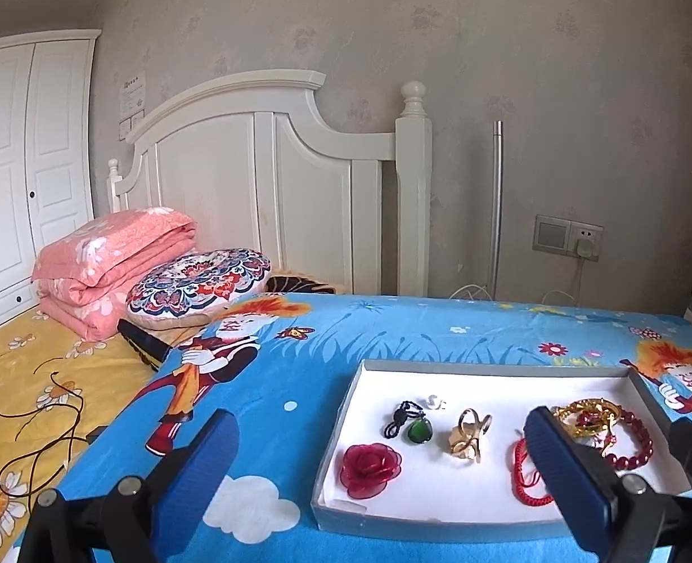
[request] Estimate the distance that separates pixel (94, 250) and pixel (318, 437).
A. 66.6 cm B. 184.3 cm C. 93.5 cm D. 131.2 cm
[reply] C
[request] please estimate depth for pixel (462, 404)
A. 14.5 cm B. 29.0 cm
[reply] B
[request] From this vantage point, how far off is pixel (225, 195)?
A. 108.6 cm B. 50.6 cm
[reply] A
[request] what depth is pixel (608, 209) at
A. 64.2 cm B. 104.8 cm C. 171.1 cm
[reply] A
